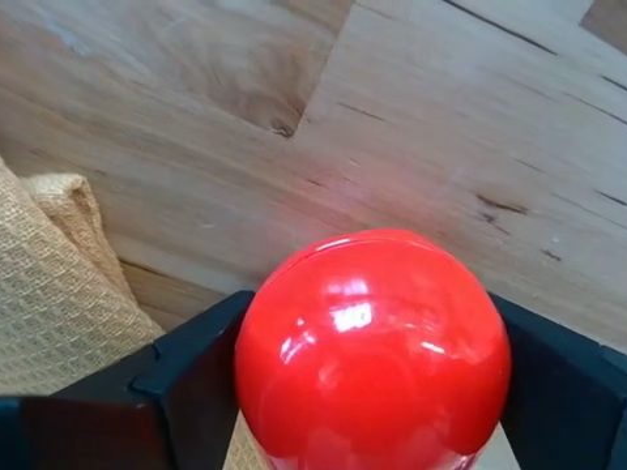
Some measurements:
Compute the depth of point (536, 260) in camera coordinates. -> It's roughly 96 millimetres from the lens.
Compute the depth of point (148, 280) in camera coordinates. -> It's roughly 104 millimetres from the lens.
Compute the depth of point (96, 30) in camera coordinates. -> It's roughly 78 millimetres from the lens.
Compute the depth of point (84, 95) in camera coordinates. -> It's roughly 83 millimetres from the lens.
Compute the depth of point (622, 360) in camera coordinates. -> It's roughly 66 millimetres from the lens.
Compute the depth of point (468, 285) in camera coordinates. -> It's roughly 78 millimetres from the lens.
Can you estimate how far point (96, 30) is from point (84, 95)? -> approx 13 millimetres
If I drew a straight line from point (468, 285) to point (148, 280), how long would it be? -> Looks like 74 millimetres.
